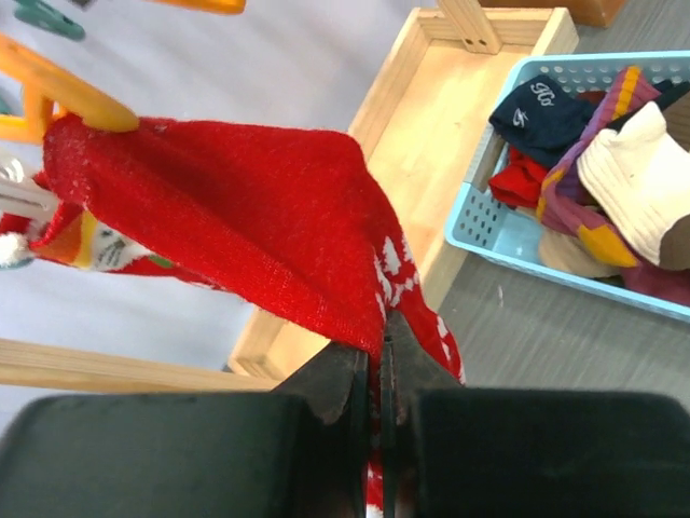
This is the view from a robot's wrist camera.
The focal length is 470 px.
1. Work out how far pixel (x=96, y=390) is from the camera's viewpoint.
It's about 16.1 in away.
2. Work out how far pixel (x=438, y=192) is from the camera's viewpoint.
It's about 22.8 in away.
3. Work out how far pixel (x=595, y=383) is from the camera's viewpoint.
It's about 15.7 in away.
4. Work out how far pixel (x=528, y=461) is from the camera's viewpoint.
It's about 1.2 in away.
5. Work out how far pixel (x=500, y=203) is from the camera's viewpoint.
It's about 19.5 in away.
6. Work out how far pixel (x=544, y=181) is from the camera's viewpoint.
It's about 15.5 in away.
